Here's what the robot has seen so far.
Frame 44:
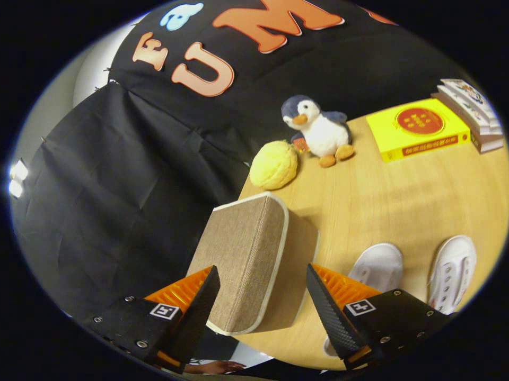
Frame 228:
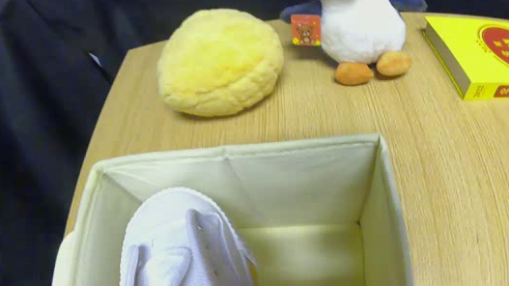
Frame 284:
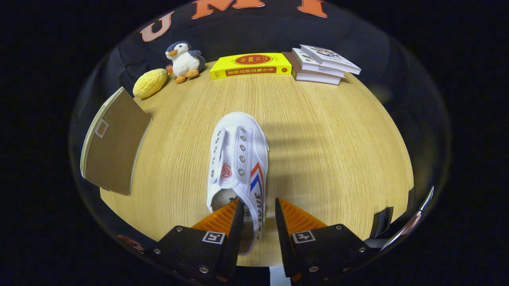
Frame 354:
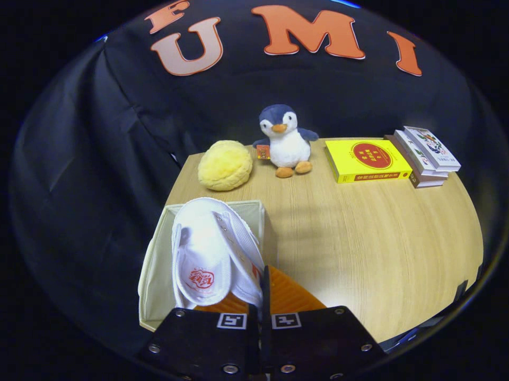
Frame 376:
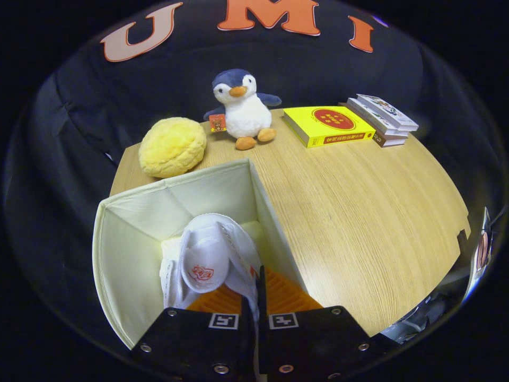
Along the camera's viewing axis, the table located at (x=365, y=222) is 0.297 m out.
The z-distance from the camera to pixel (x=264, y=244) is 0.272 m.
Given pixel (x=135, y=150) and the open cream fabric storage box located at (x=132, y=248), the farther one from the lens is pixel (x=135, y=150).
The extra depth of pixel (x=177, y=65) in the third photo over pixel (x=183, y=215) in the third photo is 0.147 m.
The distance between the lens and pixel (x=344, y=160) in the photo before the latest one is 0.454 m.
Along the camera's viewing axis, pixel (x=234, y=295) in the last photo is 0.095 m out.
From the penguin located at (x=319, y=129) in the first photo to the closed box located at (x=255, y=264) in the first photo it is 0.387 m.
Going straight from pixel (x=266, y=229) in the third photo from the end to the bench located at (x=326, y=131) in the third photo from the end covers 0.232 m.
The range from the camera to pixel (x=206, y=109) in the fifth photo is 0.613 m.
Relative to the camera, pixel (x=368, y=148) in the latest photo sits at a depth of 0.425 m.
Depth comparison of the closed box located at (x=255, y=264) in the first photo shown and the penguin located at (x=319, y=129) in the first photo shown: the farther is the penguin.
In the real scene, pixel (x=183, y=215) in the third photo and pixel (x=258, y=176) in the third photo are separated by 0.172 m, point to point.
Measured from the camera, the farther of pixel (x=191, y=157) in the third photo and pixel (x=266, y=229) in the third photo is pixel (x=191, y=157) in the third photo.
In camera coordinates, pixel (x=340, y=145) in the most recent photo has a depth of 0.433 m.
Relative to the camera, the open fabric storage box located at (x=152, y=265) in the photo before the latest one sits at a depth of 0.237 m.
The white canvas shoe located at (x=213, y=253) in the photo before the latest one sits 0.129 m from the camera.
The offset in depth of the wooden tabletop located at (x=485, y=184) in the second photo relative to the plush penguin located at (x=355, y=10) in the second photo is -0.055 m.
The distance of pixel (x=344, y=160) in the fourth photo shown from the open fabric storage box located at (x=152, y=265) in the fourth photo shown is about 0.548 m.
